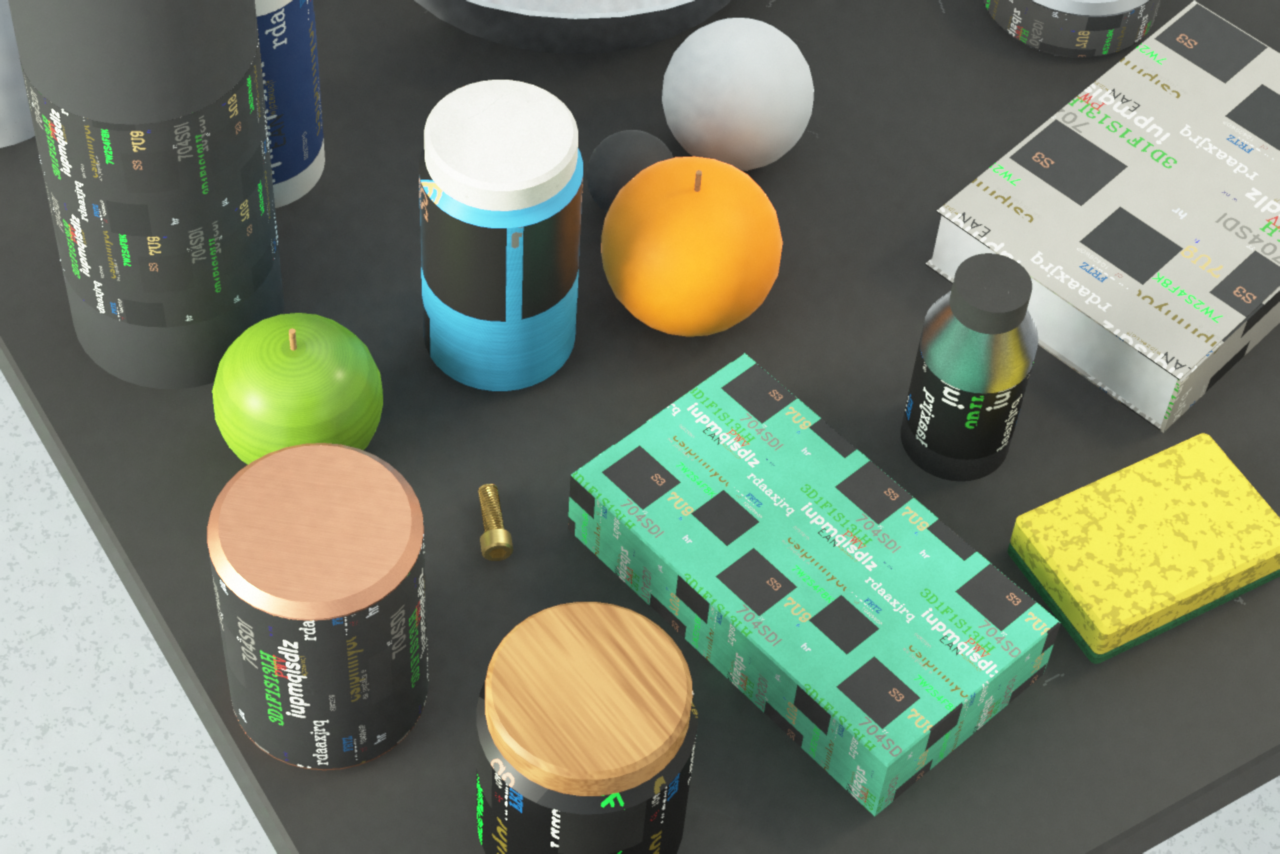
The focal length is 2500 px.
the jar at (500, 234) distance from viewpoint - 0.952 m
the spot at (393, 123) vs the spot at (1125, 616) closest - the spot at (1125, 616)
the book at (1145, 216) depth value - 1.067 m
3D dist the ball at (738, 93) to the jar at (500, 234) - 0.165 m
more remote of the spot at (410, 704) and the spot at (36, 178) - the spot at (36, 178)
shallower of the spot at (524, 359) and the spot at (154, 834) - the spot at (524, 359)
